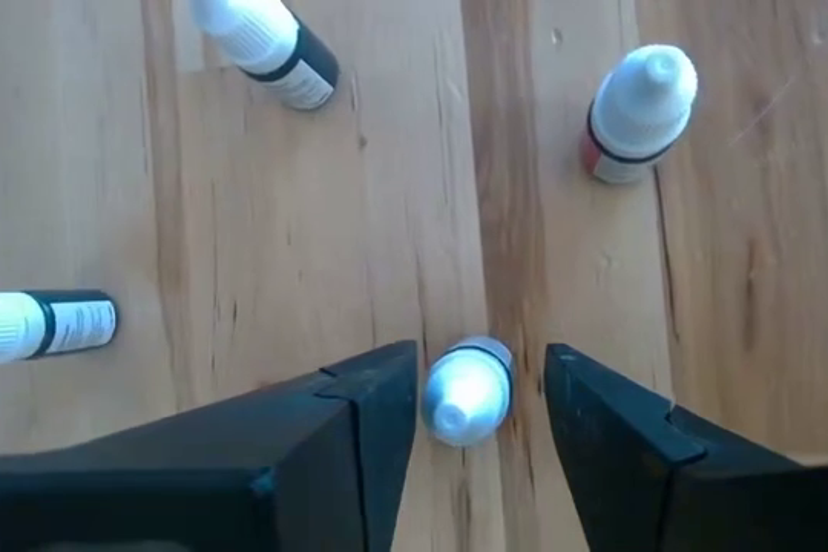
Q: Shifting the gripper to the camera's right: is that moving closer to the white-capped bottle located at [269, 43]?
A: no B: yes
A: A: no
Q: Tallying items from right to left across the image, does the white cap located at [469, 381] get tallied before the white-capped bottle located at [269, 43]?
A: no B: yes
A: B: yes
